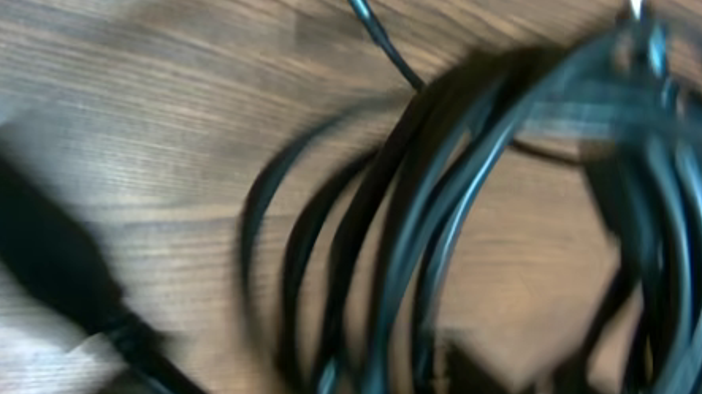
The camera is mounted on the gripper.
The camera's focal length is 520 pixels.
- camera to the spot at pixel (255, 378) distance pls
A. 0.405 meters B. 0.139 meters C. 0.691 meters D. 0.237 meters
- A.
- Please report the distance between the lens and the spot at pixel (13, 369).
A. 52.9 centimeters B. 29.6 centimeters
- B.
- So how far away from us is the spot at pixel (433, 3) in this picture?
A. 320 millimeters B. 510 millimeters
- A.
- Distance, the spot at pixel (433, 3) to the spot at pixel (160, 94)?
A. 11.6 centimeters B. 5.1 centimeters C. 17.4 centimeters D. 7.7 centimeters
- C.
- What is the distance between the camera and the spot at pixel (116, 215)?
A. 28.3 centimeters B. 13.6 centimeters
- A.
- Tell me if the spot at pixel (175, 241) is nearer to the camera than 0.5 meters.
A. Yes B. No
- A.
